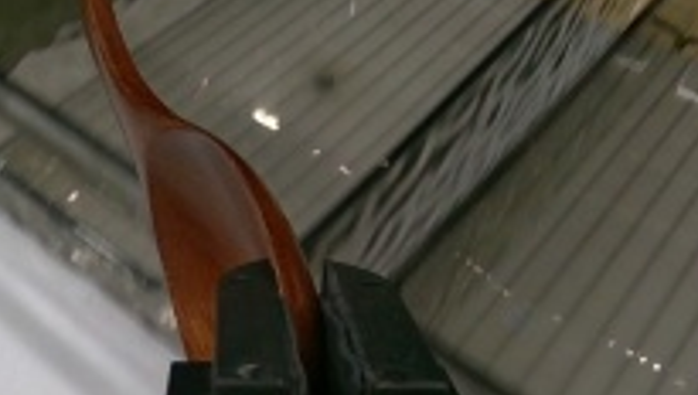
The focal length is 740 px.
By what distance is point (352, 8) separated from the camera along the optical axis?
1.110 ft

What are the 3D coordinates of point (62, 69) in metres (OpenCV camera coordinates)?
(-0.116, -0.052, 0.291)

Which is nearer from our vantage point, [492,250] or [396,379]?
[396,379]

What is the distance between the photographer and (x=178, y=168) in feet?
0.441

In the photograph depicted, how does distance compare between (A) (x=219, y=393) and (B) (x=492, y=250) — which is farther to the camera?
(B) (x=492, y=250)

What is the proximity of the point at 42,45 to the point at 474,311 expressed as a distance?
0.633 feet

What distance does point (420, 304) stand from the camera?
238 millimetres

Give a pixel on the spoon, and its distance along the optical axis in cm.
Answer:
(182, 182), 13.2 cm

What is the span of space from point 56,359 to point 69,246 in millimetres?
35

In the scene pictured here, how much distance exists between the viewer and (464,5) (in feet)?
1.131

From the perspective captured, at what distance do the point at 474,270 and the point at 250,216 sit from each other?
0.143 meters

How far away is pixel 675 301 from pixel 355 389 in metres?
0.202

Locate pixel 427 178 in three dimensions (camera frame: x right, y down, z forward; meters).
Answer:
(0.020, -0.004, 0.201)

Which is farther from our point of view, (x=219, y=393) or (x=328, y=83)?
(x=328, y=83)

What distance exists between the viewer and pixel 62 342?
0.215m

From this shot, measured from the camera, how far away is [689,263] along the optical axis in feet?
0.860

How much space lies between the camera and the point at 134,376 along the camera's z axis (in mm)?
210

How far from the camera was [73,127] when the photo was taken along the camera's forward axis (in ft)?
0.558
